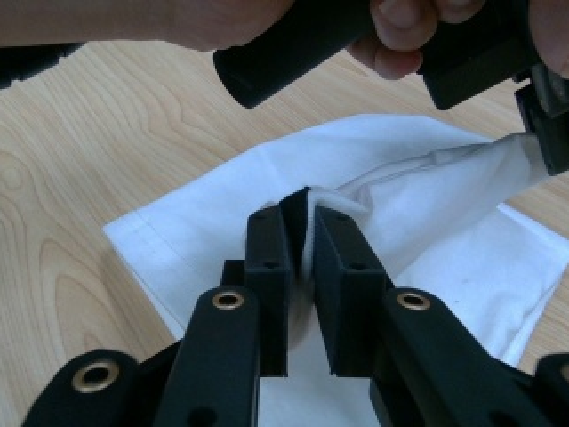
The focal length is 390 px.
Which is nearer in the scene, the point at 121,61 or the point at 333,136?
the point at 333,136

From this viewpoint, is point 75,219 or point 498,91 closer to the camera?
point 75,219

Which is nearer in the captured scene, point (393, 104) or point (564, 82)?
point (564, 82)

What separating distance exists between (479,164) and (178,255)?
0.484 ft

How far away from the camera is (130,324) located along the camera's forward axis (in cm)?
17.6

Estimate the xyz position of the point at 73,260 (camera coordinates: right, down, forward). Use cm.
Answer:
(-11.2, 2.5, 19.8)

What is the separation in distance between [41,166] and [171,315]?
0.15 metres

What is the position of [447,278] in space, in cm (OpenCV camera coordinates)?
(8.0, 3.2, 19.5)

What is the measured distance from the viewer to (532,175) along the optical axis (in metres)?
0.18

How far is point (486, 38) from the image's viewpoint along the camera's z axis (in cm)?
11.9

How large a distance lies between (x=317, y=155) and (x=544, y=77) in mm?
146

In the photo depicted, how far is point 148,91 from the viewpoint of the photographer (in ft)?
1.01

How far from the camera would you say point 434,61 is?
0.416 feet

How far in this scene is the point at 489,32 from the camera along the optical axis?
119 millimetres

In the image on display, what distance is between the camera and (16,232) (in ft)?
0.68

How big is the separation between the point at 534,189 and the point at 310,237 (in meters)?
0.21

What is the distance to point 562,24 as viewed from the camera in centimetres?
8.6

